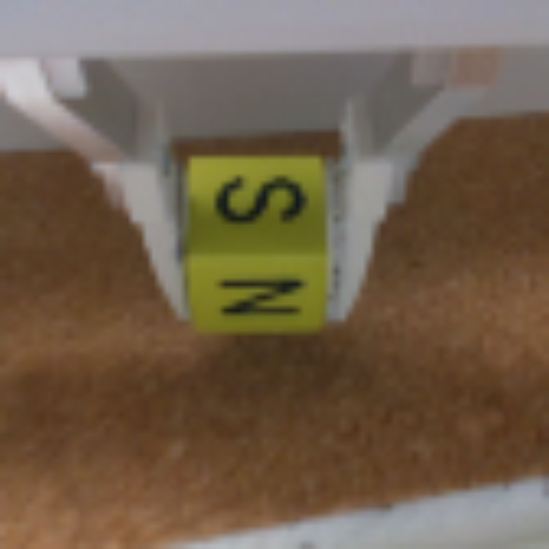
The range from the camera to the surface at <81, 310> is 9.6 inches.
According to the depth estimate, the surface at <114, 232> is 11.8 inches from the camera.
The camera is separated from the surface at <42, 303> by 9.8 inches.
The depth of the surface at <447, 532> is 6.8 inches.
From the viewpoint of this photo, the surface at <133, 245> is 11.4 inches away.
